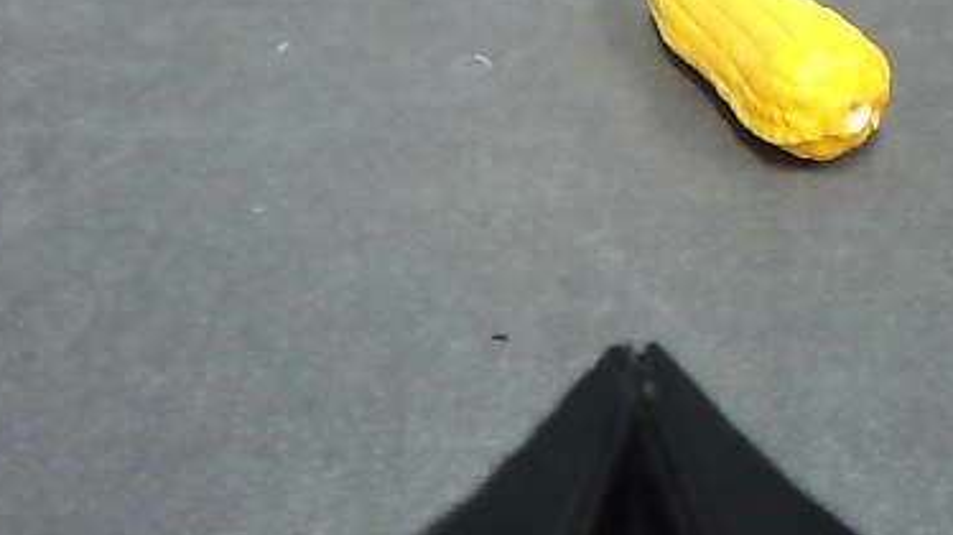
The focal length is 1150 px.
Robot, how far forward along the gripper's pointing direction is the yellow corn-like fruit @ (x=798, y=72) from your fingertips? ~23.8 centimetres
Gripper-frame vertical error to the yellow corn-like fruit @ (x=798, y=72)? Down: 3.2 centimetres
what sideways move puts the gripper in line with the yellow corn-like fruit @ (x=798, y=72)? Right: 5.0 centimetres
